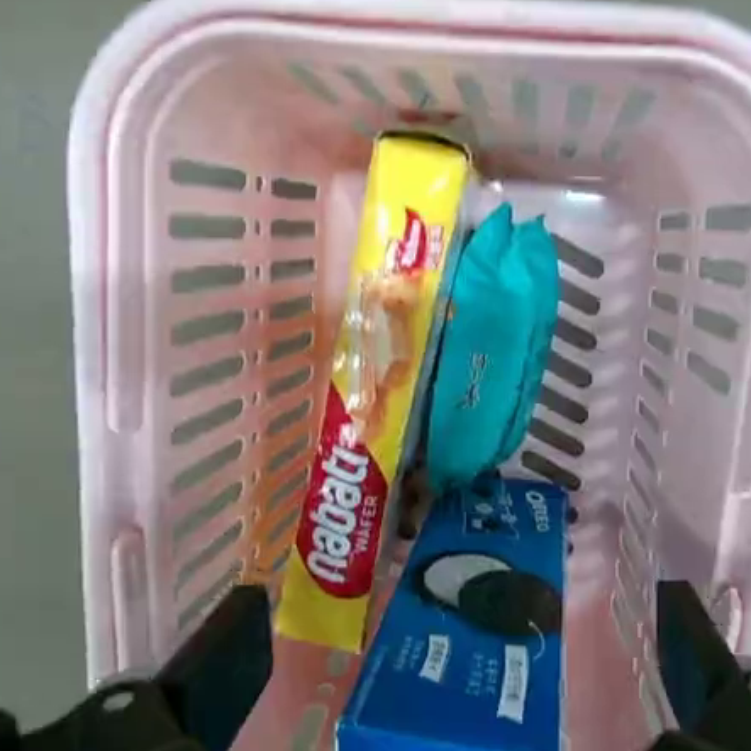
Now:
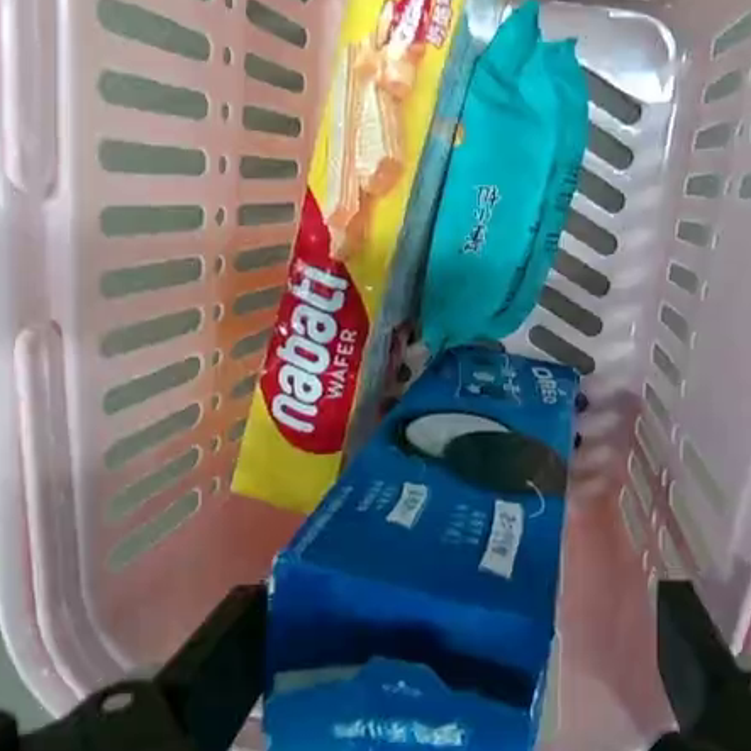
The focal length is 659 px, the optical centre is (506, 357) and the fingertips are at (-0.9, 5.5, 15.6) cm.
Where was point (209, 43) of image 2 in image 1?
[244, 269]
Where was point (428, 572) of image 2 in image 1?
[456, 723]
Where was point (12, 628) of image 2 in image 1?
out of view
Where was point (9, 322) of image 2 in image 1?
[106, 537]
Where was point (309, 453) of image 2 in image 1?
[341, 598]
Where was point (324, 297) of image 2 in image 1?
[349, 471]
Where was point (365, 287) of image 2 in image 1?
[383, 461]
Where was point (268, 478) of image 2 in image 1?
[307, 622]
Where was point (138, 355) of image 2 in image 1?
[197, 534]
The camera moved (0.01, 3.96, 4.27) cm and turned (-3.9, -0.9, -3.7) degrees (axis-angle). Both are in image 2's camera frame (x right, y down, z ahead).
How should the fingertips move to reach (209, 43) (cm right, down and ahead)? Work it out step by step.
In image 1: (244, 269)
Lens distortion: small
With the camera's turn undone = (244, 269) rotated by (3.9, 0.9, 3.7) degrees = (260, 207)
Parallax in y = 207 - 43 = 164 px
Pixels from centre = 207 - 357 = -150 px
Depth = (focal length * move down - pixels from centre * move ahead) / parallax = (659 * 3.96 - (-150) * 4.27) / 164 = (2609.64 - (-640.5)) / 164 = 3250.14 / 164 = 19.8 cm
Right of the camera ≈ -9.0 cm
Down from the camera ≈ -9.6 cm
Offset = (right, down, depth) - fingertips = (-9.0, -9.6, 19.8) - (-0.9, 5.5, 15.6) = (-8.1, -15.1, 4.2) cm
Between the fingers? no
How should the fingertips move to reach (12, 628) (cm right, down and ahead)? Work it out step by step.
In image 1: out of view, so can't triangulate
Depth by eye ≈ 17.0 cm
Right of the camera ≈ -12.9 cm
Down from the camera ≈ 7.1 cm
Offset = (right, down, depth) - fingertips = (-12.9, 7.1, 17.0) - (-0.9, 5.5, 15.6) = (-12.0, 1.6, 1.4) cm
Between the fingers? no
